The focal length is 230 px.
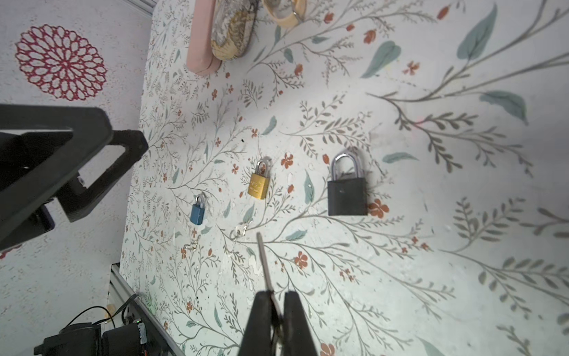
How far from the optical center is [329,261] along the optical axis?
0.206 metres

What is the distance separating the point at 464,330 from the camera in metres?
0.143

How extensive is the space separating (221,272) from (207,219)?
0.075m

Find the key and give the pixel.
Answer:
(264, 262)

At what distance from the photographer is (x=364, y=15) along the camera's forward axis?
0.205 m

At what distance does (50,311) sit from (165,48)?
0.679 metres

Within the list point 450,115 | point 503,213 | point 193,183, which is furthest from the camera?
point 193,183

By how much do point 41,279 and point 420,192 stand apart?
2.713ft

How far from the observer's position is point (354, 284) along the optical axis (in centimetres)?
19.0

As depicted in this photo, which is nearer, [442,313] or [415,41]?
[442,313]

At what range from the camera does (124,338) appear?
399mm

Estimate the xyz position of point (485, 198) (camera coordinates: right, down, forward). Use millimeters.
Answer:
(120, 11, 142)

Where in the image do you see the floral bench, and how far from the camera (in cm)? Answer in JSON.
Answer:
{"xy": [414, 276], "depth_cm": 16.3}

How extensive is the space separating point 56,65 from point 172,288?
0.606m

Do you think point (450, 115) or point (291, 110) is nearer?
point (450, 115)

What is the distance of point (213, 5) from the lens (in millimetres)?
338

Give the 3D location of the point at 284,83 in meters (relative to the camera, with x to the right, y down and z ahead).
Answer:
(0.000, -0.103, 0.264)

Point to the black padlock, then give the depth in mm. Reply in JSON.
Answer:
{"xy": [347, 187], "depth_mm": 189}

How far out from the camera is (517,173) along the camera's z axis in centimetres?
13.4

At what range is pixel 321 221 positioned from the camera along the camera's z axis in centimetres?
21.5
